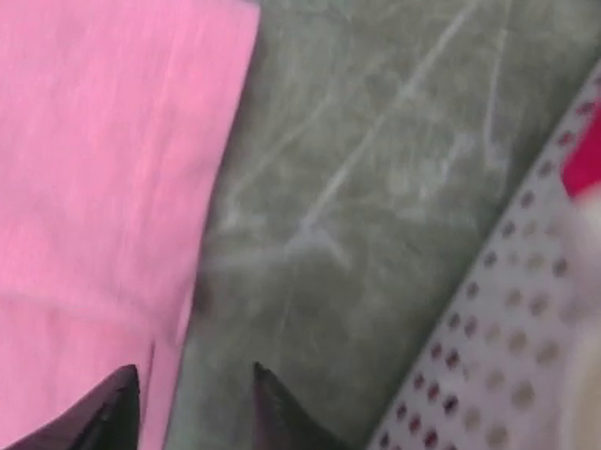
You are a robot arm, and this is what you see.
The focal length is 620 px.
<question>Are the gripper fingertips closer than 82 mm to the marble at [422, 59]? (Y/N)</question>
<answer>N</answer>
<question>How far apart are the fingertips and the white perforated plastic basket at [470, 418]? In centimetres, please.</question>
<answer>That's about 7.4 cm.</answer>
